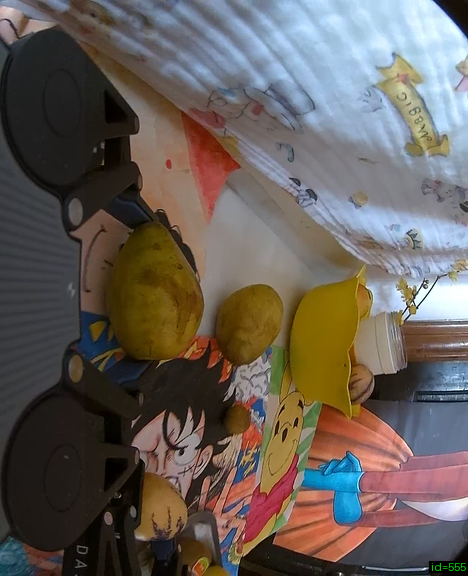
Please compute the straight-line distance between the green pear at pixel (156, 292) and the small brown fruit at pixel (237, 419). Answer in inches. 6.7 in
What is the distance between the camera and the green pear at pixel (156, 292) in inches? 4.4 in
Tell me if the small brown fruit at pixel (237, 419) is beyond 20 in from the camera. no
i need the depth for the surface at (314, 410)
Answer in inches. 17.3 in
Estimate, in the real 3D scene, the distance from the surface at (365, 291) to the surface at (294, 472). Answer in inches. 13.6 in
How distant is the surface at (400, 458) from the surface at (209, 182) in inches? 30.0 in
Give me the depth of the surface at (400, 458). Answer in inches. 18.5 in
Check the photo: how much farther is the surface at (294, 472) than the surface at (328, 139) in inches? 10.6 in
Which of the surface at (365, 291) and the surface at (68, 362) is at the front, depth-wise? the surface at (68, 362)
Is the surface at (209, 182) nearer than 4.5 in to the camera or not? no
